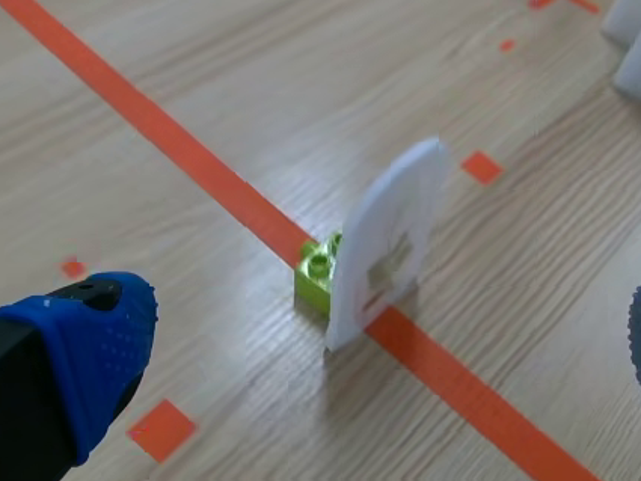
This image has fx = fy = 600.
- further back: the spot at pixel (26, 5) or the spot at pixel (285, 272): The spot at pixel (26, 5)
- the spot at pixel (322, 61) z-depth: 37.8 cm
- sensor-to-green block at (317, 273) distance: 26.8 cm
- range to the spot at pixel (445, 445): 23.9 cm
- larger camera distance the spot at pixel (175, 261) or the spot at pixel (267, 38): The spot at pixel (267, 38)
